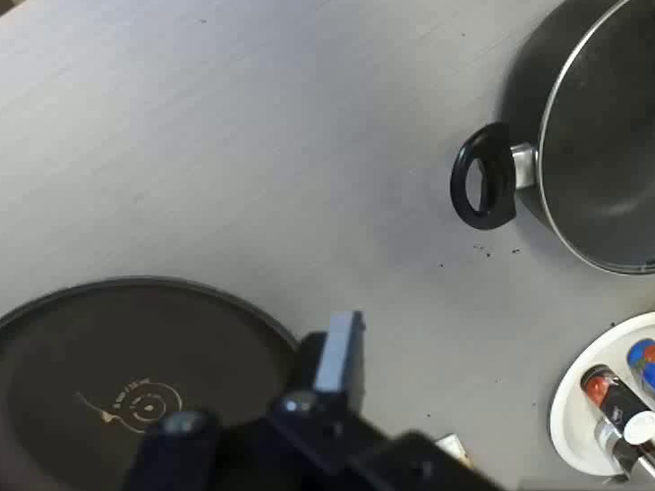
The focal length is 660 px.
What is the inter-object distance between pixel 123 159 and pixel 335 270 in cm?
20.0

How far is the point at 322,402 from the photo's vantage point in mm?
116

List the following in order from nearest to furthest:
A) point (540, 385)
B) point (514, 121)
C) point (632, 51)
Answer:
point (632, 51) → point (514, 121) → point (540, 385)

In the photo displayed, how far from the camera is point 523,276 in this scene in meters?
0.651

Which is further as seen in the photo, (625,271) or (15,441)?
(15,441)

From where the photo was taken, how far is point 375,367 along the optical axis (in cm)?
66.3

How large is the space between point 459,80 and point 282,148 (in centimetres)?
16.2

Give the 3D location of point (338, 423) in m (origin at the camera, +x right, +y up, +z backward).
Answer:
(0.002, -0.030, -0.110)

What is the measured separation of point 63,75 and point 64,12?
0.045 m

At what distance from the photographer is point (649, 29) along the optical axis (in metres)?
0.478

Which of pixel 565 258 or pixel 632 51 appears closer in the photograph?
pixel 632 51

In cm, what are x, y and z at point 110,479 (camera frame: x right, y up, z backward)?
(-20.3, -22.3, -65.0)

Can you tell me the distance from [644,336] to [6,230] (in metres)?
0.632

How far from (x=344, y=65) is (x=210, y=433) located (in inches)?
18.44

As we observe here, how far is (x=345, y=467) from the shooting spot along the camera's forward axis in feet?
0.311

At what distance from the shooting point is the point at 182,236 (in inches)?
22.75

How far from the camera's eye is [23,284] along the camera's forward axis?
1.882ft

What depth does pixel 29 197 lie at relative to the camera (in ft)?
1.797

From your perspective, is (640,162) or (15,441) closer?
(640,162)

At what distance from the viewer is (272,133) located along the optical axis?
0.554m

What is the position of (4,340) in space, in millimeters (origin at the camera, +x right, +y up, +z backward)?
(-254, -76, -562)

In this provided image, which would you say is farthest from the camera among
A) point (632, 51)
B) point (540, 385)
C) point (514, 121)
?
point (540, 385)

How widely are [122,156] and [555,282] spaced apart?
42.6 centimetres
